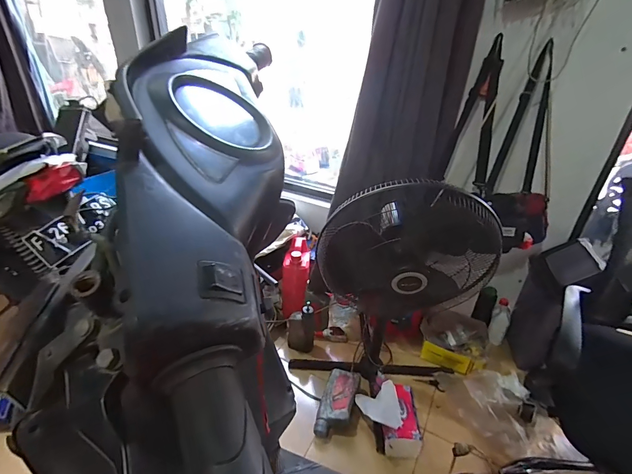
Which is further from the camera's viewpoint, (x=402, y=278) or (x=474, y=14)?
(x=474, y=14)

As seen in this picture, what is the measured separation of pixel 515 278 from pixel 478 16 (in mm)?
981

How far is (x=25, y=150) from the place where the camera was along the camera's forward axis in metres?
0.873

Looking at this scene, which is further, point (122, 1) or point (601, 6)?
point (122, 1)

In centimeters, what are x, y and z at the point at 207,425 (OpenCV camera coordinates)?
(-4.9, 8.6, 15.2)

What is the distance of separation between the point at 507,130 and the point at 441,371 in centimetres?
87.6

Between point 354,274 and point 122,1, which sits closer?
point 354,274

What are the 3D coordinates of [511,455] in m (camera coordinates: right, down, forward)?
(0.609, 0.678, 1.040)

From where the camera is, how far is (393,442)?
0.993 meters

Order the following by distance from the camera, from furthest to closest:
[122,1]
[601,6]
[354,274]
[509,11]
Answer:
[122,1], [601,6], [509,11], [354,274]

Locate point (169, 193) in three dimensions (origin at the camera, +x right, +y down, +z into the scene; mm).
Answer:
(-87, -26, 198)

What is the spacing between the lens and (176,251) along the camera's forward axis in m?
0.171

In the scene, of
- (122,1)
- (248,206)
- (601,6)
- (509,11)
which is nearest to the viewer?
(248,206)

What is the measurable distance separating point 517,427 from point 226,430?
4.261 ft

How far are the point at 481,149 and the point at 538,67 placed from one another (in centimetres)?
26.7

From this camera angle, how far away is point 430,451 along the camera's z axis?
3.430 ft

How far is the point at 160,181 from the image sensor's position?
202 mm

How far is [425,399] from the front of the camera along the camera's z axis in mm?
1188

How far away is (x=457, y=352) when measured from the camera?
1303mm

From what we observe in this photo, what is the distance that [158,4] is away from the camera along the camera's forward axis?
1877 mm

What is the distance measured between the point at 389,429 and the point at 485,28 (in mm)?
1251

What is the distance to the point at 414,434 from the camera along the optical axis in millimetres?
987

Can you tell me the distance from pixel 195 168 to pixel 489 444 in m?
1.280
